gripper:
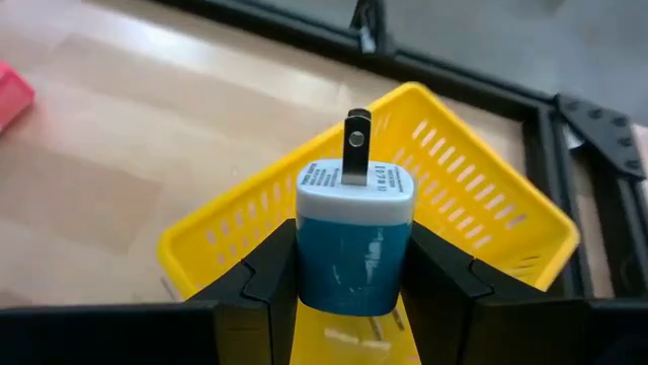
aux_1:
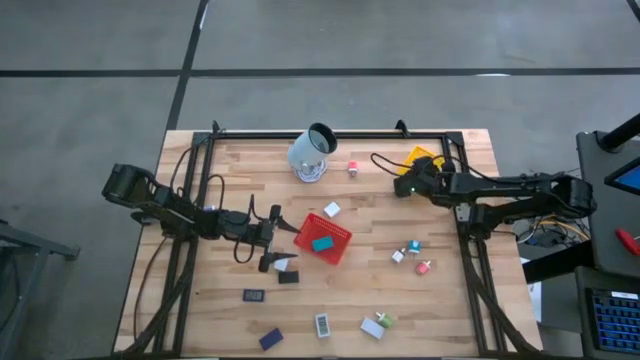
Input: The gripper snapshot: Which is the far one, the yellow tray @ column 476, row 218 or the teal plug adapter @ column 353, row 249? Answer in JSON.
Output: {"estimate": "yellow tray"}
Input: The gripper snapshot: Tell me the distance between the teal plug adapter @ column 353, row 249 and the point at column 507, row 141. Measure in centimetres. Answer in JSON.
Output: {"estimate_cm": 22.6}
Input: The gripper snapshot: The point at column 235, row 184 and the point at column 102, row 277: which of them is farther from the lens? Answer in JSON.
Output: {"estimate": "point at column 235, row 184"}
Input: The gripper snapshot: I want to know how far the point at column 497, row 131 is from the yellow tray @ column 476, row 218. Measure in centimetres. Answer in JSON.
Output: {"estimate_cm": 10.1}
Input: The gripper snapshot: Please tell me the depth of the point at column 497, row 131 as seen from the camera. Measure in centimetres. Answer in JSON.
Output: {"estimate_cm": 25.7}
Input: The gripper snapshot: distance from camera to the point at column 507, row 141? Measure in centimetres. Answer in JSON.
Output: {"estimate_cm": 25.4}
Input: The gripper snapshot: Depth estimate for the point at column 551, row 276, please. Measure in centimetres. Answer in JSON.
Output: {"estimate_cm": 15.0}
